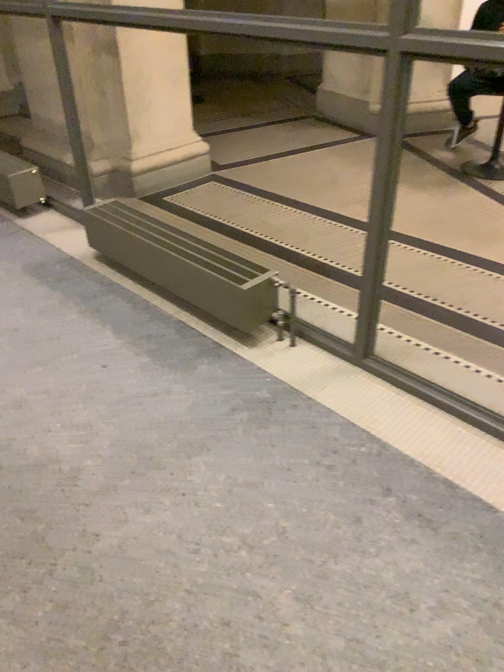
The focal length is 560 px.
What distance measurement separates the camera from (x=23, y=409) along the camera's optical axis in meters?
2.01

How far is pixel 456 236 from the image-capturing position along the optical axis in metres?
3.20

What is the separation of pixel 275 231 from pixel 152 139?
123 centimetres

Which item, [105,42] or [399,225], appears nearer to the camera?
[399,225]

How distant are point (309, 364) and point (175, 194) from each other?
2.07m

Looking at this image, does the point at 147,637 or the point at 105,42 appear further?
the point at 105,42

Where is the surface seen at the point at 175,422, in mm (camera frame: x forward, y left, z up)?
(1945, 262, -328)

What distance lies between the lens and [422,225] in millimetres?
3320

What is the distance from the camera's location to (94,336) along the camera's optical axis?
94.6 inches

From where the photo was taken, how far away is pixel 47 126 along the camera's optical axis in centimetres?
430

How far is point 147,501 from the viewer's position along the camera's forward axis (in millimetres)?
1666

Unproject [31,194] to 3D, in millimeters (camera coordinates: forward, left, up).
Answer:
(3473, 1369, 839)

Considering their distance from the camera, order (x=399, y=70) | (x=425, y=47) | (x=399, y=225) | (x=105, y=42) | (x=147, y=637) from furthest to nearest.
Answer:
(x=105, y=42)
(x=399, y=225)
(x=399, y=70)
(x=425, y=47)
(x=147, y=637)

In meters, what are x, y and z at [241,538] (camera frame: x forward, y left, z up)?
(1.55, 0.03, -0.58)

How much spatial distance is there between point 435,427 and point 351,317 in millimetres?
753

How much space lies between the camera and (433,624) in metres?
1.34

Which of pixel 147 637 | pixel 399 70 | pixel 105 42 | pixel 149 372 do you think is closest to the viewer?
pixel 147 637

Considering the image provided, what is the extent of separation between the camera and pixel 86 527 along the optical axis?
1.59m

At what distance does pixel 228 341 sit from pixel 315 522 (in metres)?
0.94

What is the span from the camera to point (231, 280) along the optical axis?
223cm

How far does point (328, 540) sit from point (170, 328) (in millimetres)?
1215

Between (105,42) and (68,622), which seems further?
(105,42)

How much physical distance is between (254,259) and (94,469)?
1.61 meters
